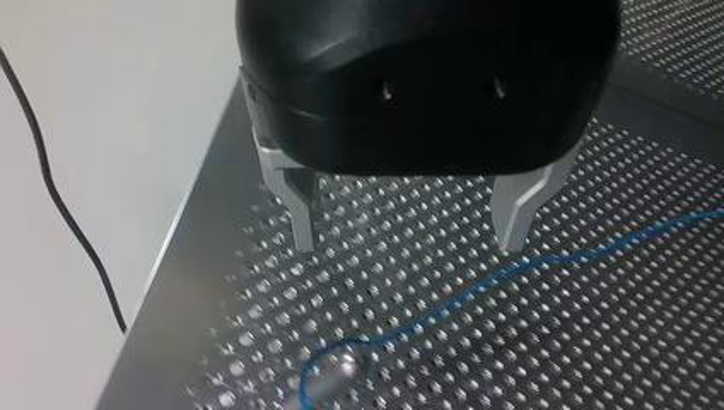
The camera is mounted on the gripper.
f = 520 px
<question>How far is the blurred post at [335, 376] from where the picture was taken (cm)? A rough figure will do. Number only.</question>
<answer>36</answer>
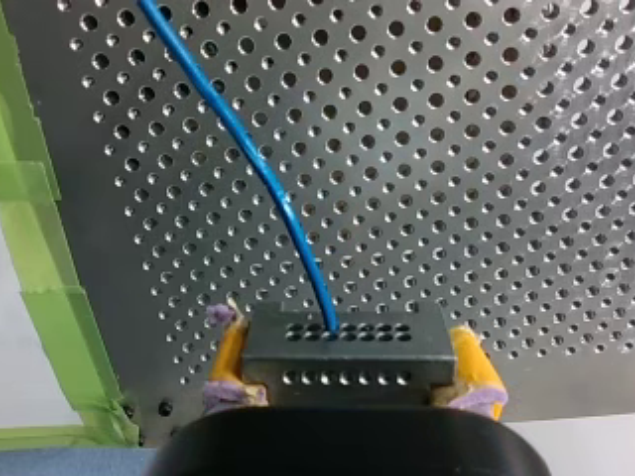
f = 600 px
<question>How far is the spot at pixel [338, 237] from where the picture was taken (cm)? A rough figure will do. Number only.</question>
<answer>38</answer>
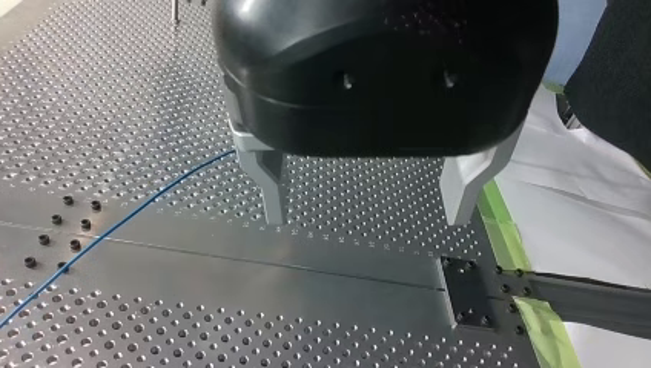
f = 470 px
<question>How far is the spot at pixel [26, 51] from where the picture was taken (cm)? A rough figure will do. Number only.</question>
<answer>72</answer>
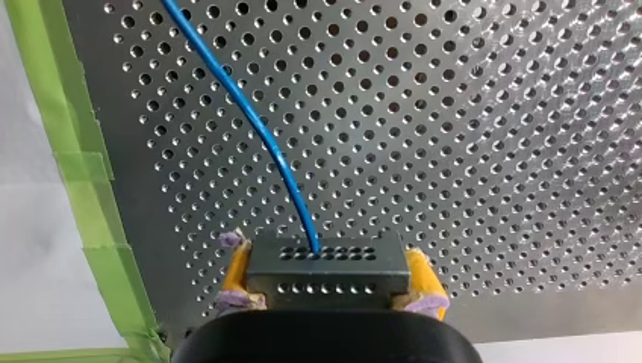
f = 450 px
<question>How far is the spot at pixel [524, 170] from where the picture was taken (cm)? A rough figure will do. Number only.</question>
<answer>37</answer>
